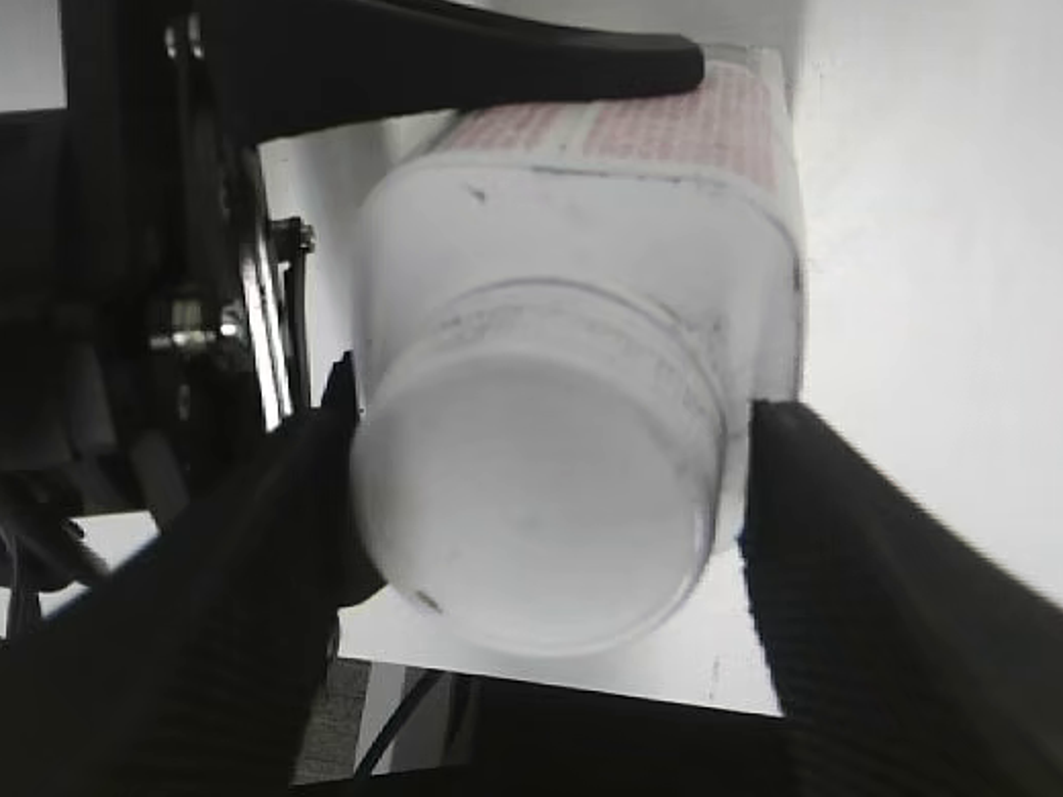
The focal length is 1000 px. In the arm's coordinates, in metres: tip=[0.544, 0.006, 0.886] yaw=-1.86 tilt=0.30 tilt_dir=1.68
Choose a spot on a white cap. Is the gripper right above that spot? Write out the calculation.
White cap: at (540, 522)
Where the gripper would land: (545, 479)
Offset right in the image: about 0.005 m
Offset up in the image: about 0.015 m (as if seen from straight overhead; perspective puts the point's pixel below the landing spot)
Image right, in the arm's axes = (cos(yaw), sin(yaw)) = (cos(-1.86), sin(-1.86)) = (-0.285, -0.958)
Image up, in the arm's axes = (-sin(yaw), cos(yaw)) = (0.958, -0.285)
Move = offset right * image right + offset up * image up = 0.005 * (-0.285, -0.958) + 0.015 * (0.958, -0.285) = (0.013, -0.009) m
Target = tip + move = (0.544, 0.006) + (0.013, -0.009) = (0.557, -0.003) m
Distance to move = sqrt(0.013^2 + (-0.009)^2) = 0.016 m
Lined up (within 0.02 m)? 0.016 < 0.02, so yes
